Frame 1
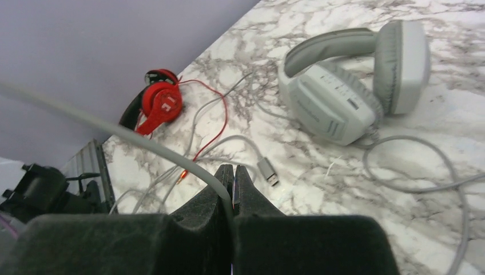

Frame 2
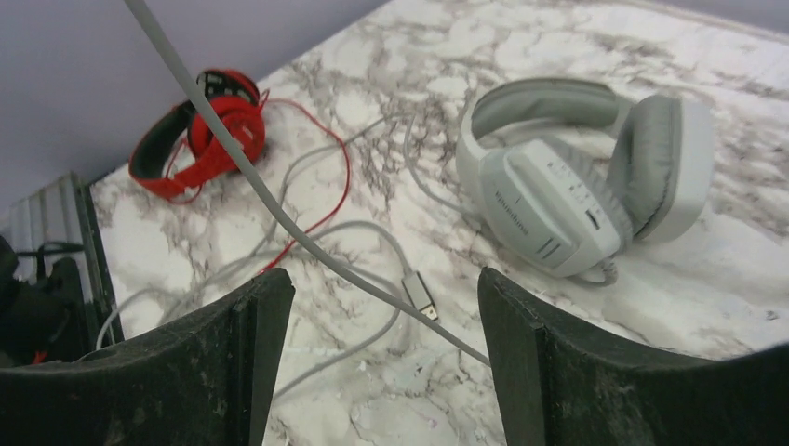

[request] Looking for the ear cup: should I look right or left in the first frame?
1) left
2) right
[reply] 2) right
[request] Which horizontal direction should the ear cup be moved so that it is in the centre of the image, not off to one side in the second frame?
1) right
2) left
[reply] 2) left
